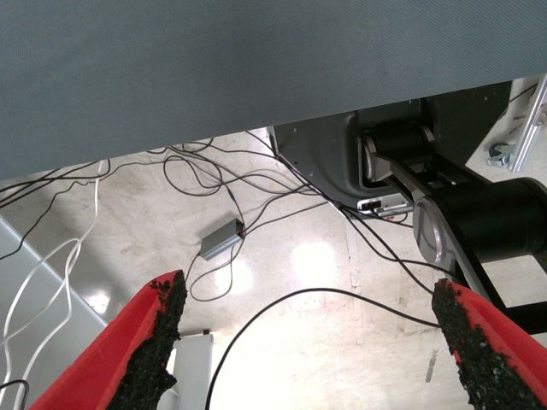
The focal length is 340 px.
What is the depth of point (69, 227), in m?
1.459
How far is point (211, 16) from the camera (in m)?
0.173
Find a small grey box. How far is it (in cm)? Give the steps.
Position in the image: (228, 235)
Edges: (200, 252), (243, 226)
Apparent span = sqrt((243 - 200)^2 + (252 - 226)^2) = 50 px
Physical span ≈ 23.4 cm
Depth = focal length * physical span / apparent span = 340 * 23.4 / 50 = 159.1 cm
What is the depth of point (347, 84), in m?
0.204
